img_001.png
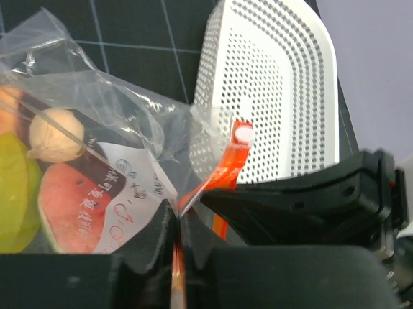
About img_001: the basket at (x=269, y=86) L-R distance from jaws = 157 millimeters to the right
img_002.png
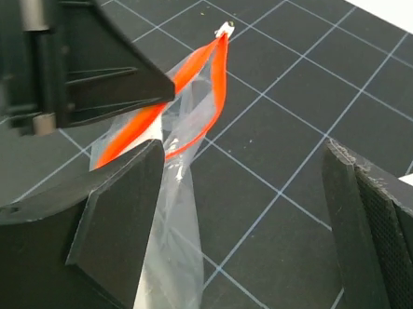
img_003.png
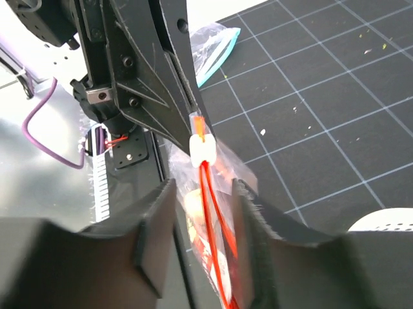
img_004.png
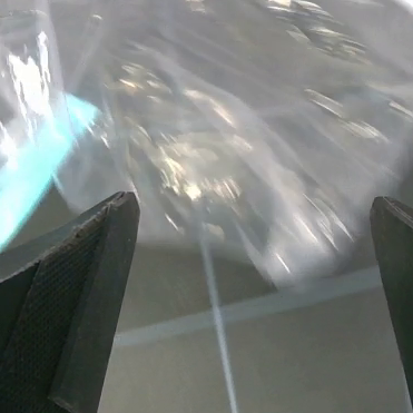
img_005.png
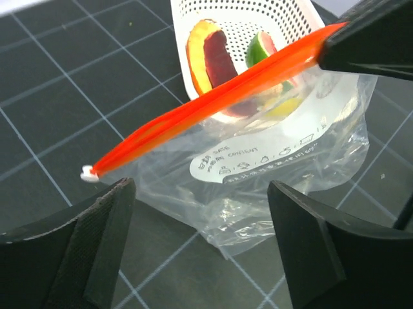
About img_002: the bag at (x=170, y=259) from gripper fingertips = 259 millimeters
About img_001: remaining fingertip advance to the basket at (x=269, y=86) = 351 millimeters
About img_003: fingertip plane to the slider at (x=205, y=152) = 10 millimeters
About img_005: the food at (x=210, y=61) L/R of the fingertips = Right
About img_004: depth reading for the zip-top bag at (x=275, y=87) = 232 millimeters
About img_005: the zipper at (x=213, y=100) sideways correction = 7 millimeters to the right
